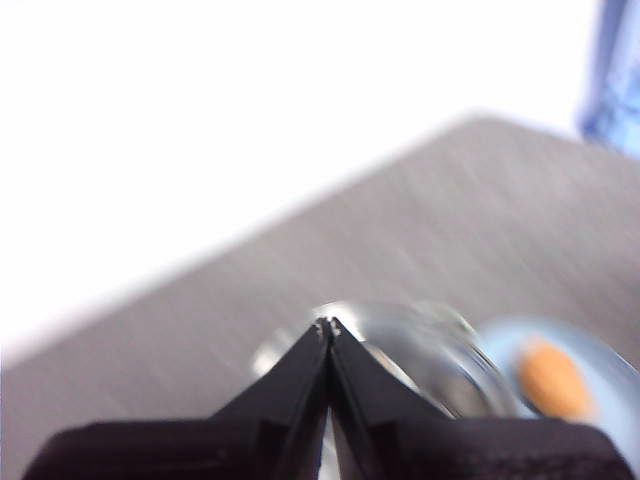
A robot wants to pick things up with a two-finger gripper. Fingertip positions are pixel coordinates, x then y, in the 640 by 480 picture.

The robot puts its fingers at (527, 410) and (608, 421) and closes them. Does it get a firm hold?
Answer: No

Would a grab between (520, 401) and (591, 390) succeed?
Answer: Yes

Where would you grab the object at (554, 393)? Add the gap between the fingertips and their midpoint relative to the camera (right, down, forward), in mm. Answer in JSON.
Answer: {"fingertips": [[510, 388], [586, 379]], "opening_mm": 85, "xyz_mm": [250, 162, 517]}

